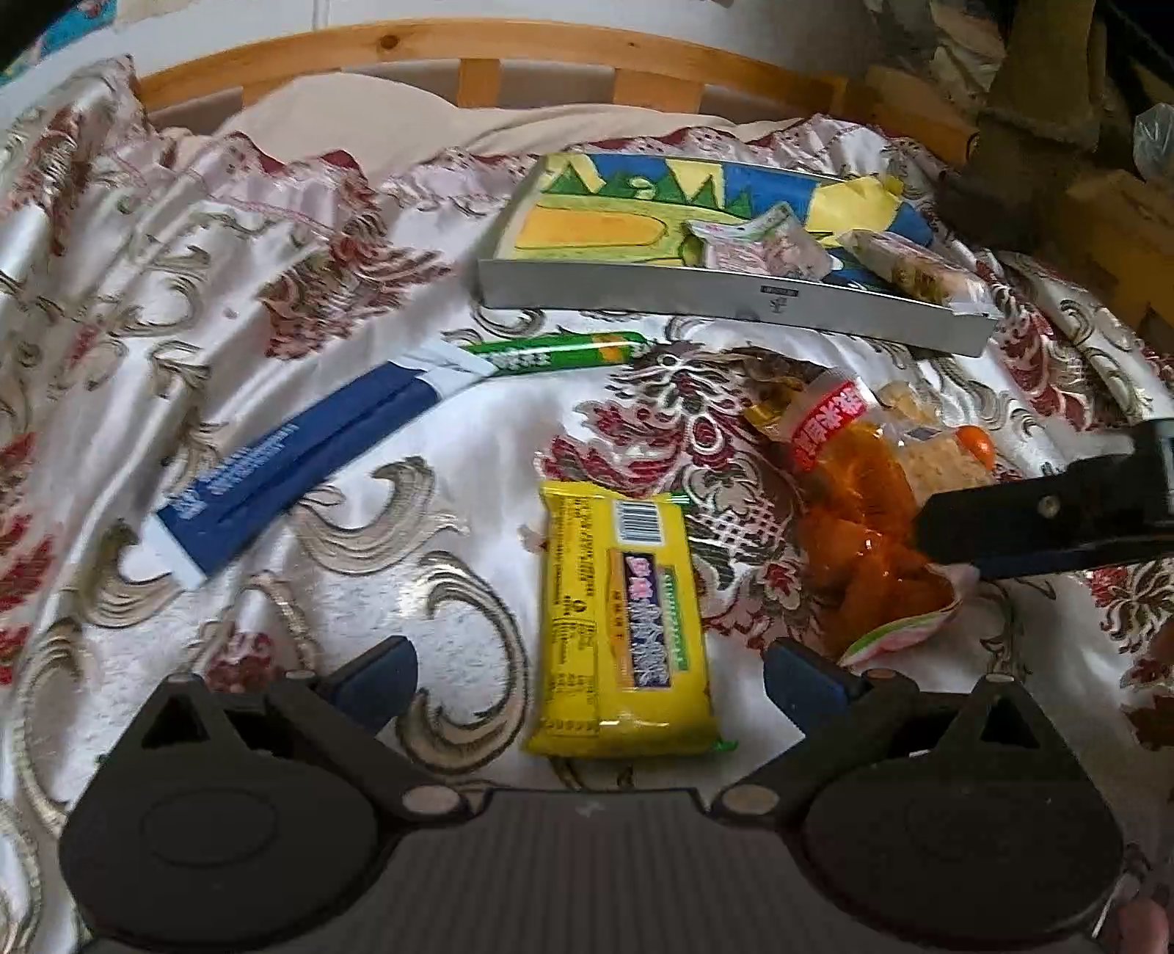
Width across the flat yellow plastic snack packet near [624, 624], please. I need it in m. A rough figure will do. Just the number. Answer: 0.05
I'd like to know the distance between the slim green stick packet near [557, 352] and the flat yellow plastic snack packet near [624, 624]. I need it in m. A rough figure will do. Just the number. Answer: 0.16
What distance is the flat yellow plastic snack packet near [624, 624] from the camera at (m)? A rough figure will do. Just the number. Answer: 0.17
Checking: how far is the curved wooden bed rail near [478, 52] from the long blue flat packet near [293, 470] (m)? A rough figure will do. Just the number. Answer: 0.57
